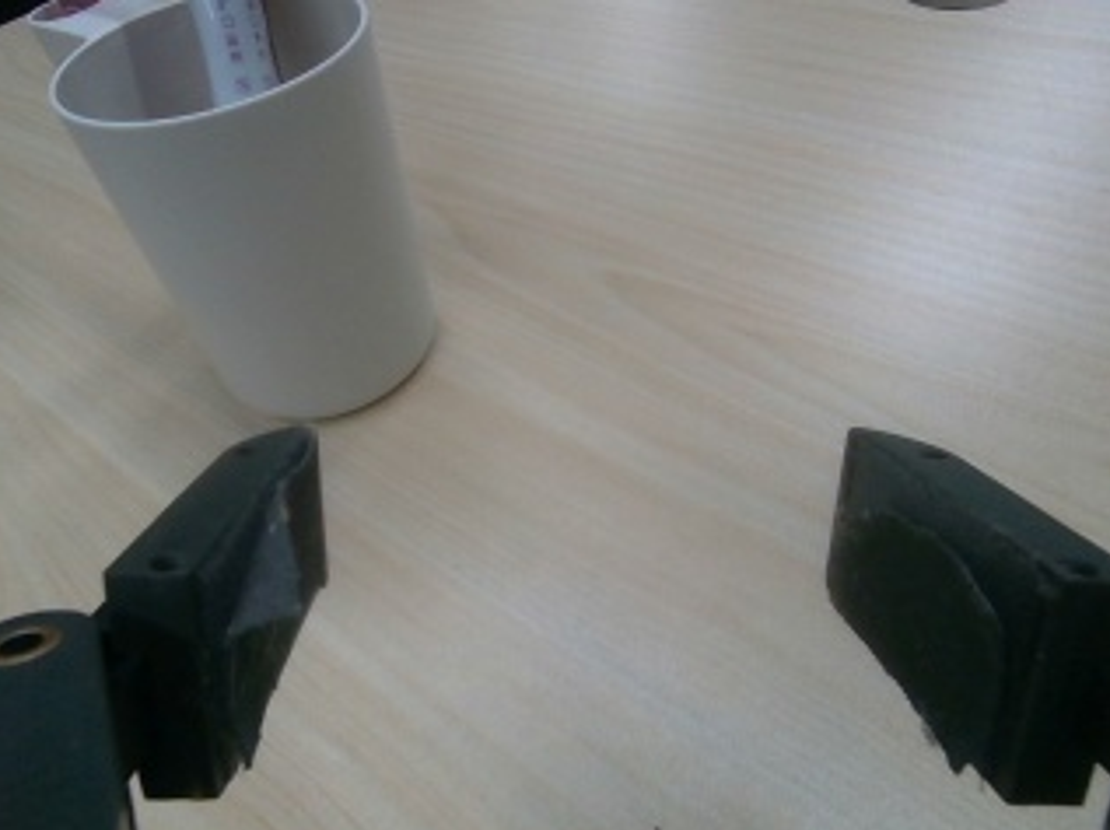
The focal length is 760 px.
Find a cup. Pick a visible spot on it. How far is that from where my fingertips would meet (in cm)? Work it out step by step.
Where the fingertips would meet: pixel (566, 464), depth ≈ 11.2 cm
Cup: pixel (253, 183), depth ≈ 17.1 cm
Forward = object depth - fingertip depth = 17.1 - 11.2 = 5.9 cm
Right of the fingertips ≈ -6.6 cm
Down from the fingertips ≈ -6.0 cm
Total distance = √(forward² + right² + down²) = √(5.9² + (-6.6)² + (-6.0)²) = 10.7 cm
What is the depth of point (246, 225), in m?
0.18
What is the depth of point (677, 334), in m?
0.23
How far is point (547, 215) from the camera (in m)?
0.28
